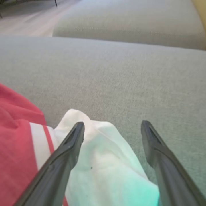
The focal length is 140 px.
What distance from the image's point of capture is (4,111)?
120 mm

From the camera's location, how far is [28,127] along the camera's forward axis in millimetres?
118

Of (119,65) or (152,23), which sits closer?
(119,65)

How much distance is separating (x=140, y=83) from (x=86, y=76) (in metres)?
0.08

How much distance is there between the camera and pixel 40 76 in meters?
0.24

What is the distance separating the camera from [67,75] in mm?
233

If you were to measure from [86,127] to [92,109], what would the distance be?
1.73 inches

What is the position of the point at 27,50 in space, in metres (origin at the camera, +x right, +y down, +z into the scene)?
(-0.163, -0.112, 0.317)

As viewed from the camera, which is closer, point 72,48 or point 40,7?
point 72,48

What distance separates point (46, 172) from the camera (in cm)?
6.6

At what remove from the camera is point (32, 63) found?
270mm

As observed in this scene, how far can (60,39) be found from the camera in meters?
0.35

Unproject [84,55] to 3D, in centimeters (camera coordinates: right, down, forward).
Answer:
(-3.5, -9.1, 28.0)

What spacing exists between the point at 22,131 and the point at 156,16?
54.0cm

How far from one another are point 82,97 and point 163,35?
0.39m

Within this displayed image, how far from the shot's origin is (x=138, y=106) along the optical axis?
17.5 cm

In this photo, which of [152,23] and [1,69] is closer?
[1,69]
